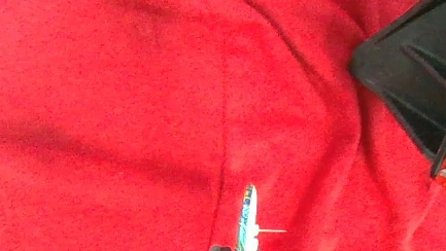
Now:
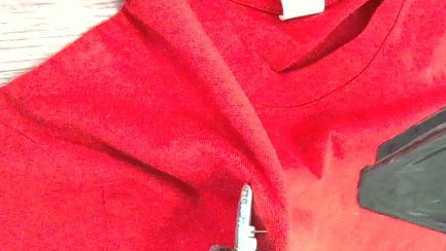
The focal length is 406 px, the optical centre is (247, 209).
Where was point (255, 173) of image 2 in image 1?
moved
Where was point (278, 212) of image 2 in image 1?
moved
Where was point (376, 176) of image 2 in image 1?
moved
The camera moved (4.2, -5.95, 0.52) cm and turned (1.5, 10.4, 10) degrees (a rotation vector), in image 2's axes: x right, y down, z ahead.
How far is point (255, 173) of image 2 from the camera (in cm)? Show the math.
Same point in image 1: it moved, so can't triangulate
Depth by eye ≈ 16.4 cm
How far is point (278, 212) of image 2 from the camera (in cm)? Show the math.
Same point in image 1: it moved, so can't triangulate
Depth by eye ≈ 15.7 cm
